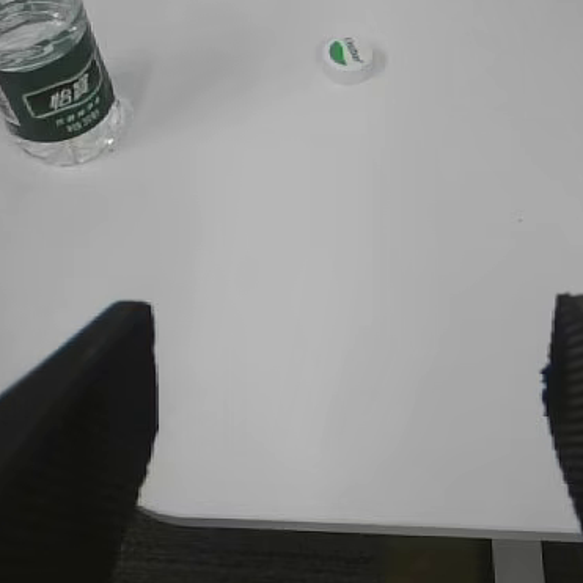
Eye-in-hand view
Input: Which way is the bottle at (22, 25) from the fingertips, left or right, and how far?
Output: 14.7 cm left
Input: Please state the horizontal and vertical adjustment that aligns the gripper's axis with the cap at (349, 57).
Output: 0.2 cm right, then 4.2 cm down
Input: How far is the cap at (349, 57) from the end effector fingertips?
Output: 35.5 cm
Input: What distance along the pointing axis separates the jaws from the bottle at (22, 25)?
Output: 25.8 cm
